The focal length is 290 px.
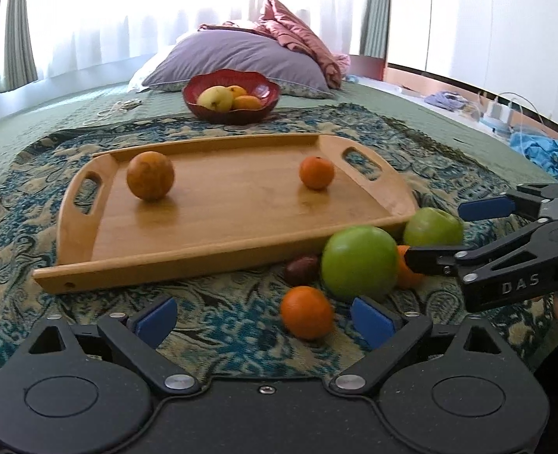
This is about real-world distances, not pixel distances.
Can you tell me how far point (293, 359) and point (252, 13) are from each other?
1.766 meters

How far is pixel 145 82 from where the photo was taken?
2.987ft

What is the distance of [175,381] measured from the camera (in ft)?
0.190

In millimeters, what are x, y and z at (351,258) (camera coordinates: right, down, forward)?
(49, 21, 191)

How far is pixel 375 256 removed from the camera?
0.621ft

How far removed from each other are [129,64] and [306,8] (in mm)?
1116

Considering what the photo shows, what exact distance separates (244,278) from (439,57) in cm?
156.7

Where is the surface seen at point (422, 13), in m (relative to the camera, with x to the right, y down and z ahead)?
(0.807, -1.172, 1.133)

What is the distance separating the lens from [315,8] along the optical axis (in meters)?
1.423

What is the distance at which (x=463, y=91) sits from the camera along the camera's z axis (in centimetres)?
109.4

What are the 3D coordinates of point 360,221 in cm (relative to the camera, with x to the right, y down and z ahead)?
(8.2, -0.5, 28.7)

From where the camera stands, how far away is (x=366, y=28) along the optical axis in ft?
5.014

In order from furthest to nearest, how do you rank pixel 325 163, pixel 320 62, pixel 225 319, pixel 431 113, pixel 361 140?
pixel 320 62 > pixel 431 113 > pixel 361 140 > pixel 325 163 > pixel 225 319

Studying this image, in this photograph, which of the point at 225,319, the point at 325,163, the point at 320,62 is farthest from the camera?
the point at 320,62

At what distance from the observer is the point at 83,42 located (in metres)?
1.114

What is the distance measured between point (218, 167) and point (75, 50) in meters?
1.612

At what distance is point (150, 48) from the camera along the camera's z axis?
4.251ft

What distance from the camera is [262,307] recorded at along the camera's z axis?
196 millimetres

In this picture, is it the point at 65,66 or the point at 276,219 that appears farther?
the point at 65,66

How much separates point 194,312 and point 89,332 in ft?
0.369

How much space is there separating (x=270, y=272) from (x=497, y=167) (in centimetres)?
60.1

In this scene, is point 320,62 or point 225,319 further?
point 320,62

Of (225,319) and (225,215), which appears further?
(225,215)
